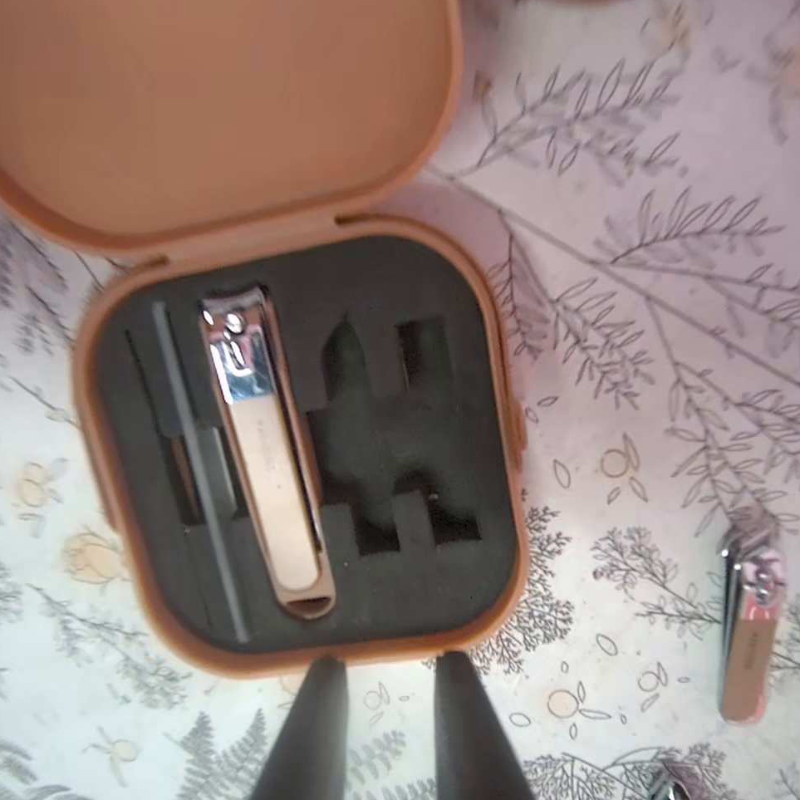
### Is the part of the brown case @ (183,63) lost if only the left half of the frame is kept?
no

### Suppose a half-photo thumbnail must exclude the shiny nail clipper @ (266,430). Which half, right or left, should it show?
right

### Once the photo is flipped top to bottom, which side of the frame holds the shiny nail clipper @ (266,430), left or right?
left

